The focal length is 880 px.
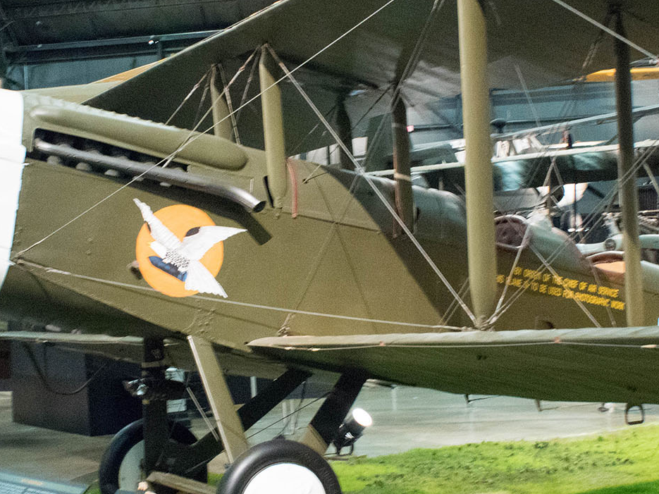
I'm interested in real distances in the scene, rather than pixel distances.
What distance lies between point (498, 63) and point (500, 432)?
4.01m

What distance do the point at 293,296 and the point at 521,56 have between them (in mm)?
2214

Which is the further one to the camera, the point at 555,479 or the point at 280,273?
the point at 555,479

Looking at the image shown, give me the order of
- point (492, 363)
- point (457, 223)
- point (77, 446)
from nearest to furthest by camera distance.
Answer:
point (492, 363) < point (457, 223) < point (77, 446)

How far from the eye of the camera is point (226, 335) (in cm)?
445

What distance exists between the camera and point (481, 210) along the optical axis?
3.88 metres

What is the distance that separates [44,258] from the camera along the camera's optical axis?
4.08m

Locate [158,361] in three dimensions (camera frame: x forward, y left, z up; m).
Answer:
(4.97, 0.92, -0.62)

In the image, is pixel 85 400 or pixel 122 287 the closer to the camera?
pixel 122 287

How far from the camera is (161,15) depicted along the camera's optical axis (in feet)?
64.5

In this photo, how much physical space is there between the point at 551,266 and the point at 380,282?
1.21 meters

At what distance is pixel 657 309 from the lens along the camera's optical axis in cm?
590

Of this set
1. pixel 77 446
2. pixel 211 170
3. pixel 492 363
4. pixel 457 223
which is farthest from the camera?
pixel 77 446

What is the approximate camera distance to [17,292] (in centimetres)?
409

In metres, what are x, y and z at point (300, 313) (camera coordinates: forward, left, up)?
(4.64, 0.14, -0.34)

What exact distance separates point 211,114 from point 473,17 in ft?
8.48

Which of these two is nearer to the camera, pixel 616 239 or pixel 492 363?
pixel 492 363

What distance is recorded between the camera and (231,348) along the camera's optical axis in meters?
4.50

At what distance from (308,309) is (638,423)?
4.02 metres

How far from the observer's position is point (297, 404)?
9.96 metres

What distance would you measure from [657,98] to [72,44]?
13224 mm

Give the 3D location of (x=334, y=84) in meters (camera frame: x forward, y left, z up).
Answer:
(5.51, -0.03, 1.02)

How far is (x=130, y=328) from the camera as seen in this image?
14.7 feet
